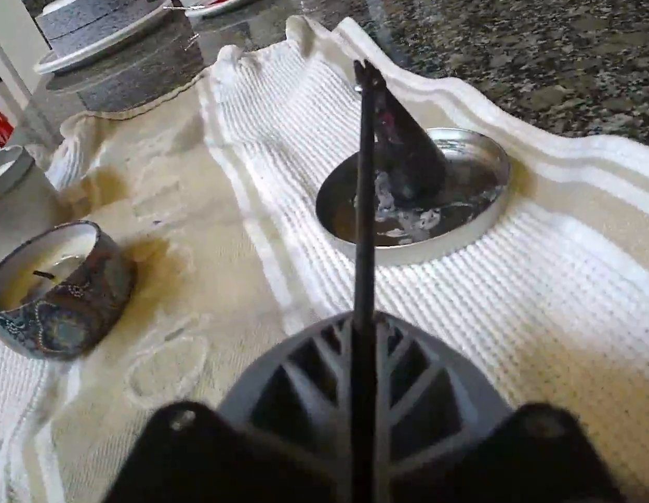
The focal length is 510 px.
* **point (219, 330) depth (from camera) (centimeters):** 19.0
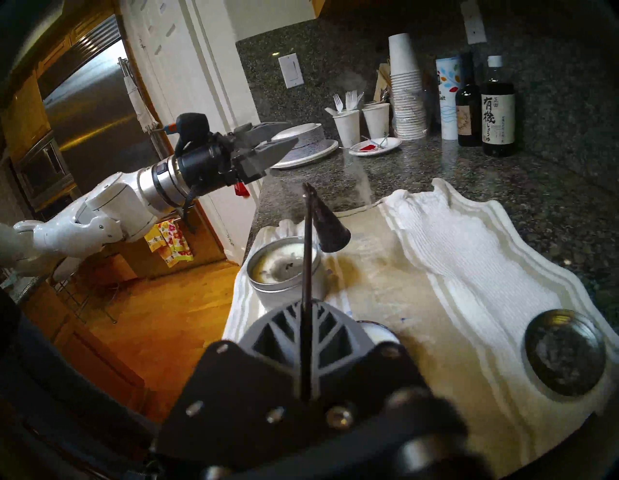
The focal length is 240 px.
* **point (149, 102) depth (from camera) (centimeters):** 138.3
